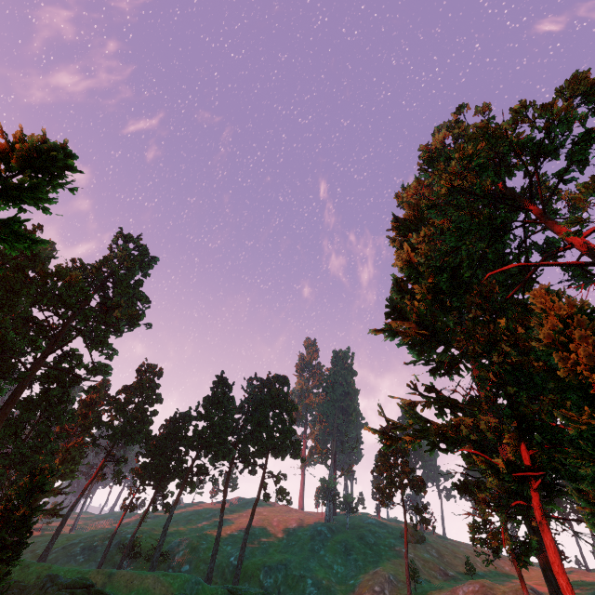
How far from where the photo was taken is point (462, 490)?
36.0m

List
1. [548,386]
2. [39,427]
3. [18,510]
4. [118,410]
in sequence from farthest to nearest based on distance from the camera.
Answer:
[118,410]
[39,427]
[18,510]
[548,386]

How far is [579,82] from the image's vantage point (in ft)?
78.0

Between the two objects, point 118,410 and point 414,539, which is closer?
point 118,410

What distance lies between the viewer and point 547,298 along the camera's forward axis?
20.1m

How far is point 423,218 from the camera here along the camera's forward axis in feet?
163

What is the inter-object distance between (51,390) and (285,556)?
162 ft

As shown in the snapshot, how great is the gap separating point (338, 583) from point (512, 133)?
68058 mm

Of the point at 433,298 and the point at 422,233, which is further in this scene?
the point at 433,298

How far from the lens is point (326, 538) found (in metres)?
62.0

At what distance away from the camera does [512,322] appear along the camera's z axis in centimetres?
2498

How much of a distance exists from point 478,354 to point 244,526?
67550 millimetres

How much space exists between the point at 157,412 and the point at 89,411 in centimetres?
1682

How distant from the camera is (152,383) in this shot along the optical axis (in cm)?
5534

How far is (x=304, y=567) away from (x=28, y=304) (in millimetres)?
59682

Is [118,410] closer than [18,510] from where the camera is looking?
No

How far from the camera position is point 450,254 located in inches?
1250

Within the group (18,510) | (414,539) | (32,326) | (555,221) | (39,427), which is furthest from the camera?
(414,539)

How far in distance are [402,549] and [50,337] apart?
243 ft

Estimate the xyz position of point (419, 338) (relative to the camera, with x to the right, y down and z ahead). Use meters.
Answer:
(14.64, 4.95, 35.62)

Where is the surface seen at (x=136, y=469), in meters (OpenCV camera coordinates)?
(-30.79, 32.92, 56.78)

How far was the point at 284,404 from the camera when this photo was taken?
61125 millimetres

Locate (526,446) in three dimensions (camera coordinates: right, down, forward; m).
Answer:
(15.86, 10.33, 20.59)
